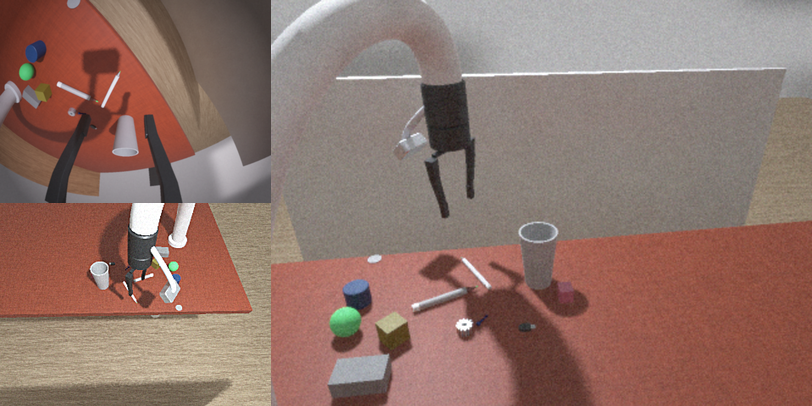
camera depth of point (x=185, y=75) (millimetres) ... 1135
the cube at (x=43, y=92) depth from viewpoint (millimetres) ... 192
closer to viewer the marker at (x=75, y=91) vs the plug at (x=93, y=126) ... marker
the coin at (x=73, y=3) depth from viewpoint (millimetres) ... 104
